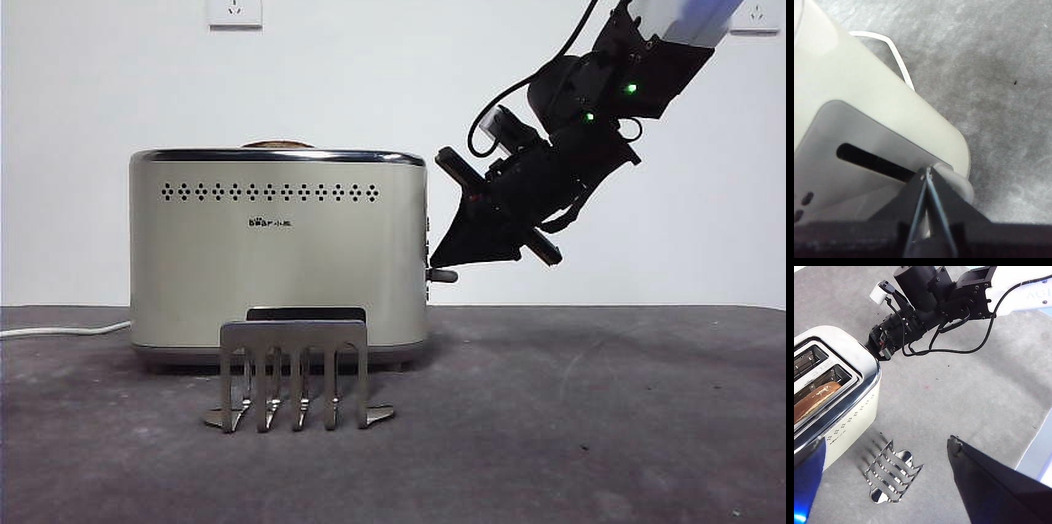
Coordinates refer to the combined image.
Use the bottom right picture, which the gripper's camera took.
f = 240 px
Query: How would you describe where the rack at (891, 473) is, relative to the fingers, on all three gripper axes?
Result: 0.7 cm to the right, 24.1 cm down and 28.2 cm forward.
